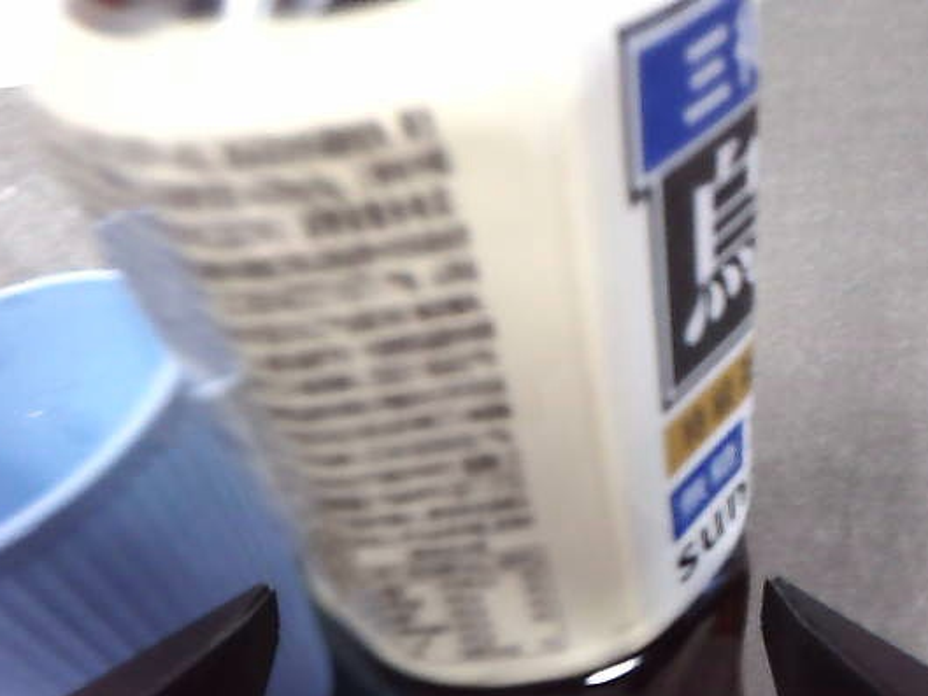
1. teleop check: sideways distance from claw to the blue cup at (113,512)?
6.3 cm to the left
